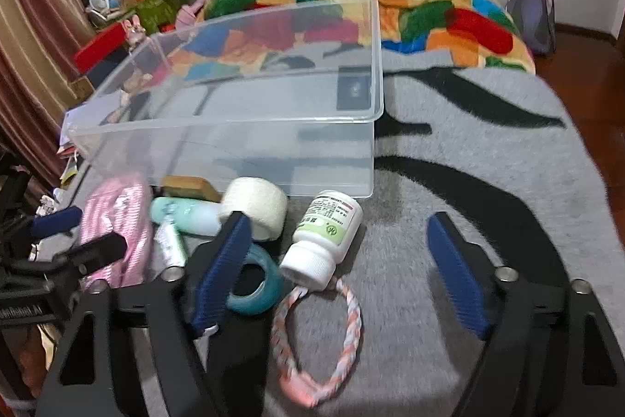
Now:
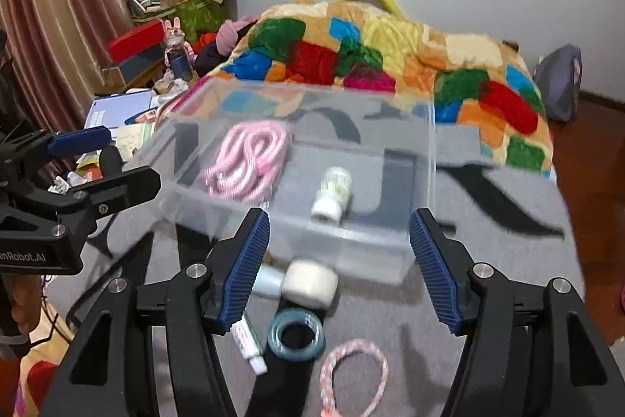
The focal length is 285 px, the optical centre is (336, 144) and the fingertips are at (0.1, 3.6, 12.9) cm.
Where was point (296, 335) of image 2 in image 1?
[247, 279]
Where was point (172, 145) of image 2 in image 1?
[127, 114]
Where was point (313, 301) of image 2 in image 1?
[259, 229]
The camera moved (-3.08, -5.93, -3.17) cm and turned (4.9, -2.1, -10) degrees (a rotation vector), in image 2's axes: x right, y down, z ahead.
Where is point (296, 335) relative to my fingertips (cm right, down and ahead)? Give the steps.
Same point in image 1: (247, 279)
Lens distortion: noticeable, but triangulation still works here
With the camera's turn undone = (247, 279) rotated by (-4.9, 2.1, 10) degrees = (230, 291)
Shift in x = 230 - 296 = -66 px
Pixels from centre = 230 - 336 = -106 px
Depth = (focal length * move right - pixels from centre * move ahead) / shift = (285 * (-3.08) - (-106) * (-3.17)) / (-66) = (-877.8 - 336.02) / (-66) = -1213.82 / (-66) = 18.4 cm
Right of the camera ≈ -3.0 cm
Down from the camera ≈ 14.9 cm
From the fingertips = (right, down, depth) - fingertips = (-3.0, 14.9, 18.4) - (0.1, 3.6, 12.9) = (-3.1, 11.3, 5.5) cm
Between the fingers? no
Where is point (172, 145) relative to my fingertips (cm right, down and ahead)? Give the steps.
Same point in image 1: (127, 114)
Lens distortion: too large to triangulate
Estimated depth ≈ 26.1 cm
Right of the camera ≈ -17.0 cm
Down from the camera ≈ 0.2 cm
From the fingertips = (right, down, depth) - fingertips = (-17.0, 0.2, 26.1) - (0.1, 3.6, 12.9) = (-17.1, -3.4, 13.2) cm
Between the fingers? no
